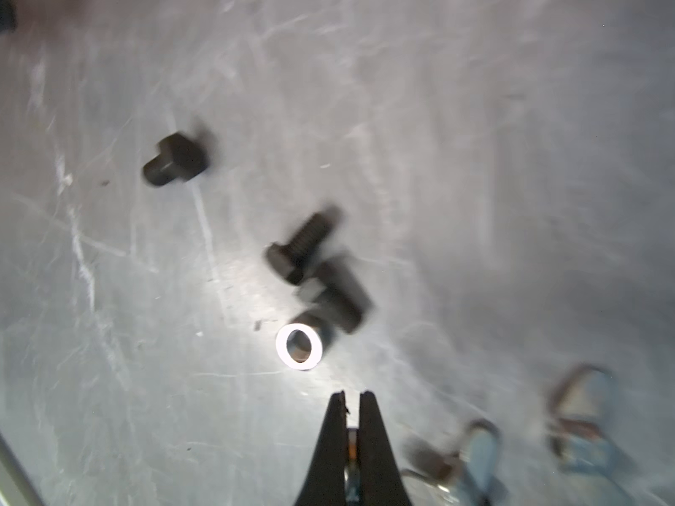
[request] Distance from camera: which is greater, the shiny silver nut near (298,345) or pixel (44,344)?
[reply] Pixel (44,344)
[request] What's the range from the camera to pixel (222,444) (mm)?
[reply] 182 mm
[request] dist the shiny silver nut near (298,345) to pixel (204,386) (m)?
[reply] 0.076 m
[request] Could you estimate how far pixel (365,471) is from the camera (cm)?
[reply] 6.3 cm
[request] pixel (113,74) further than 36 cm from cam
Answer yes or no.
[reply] No
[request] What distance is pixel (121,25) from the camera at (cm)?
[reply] 17.8 cm
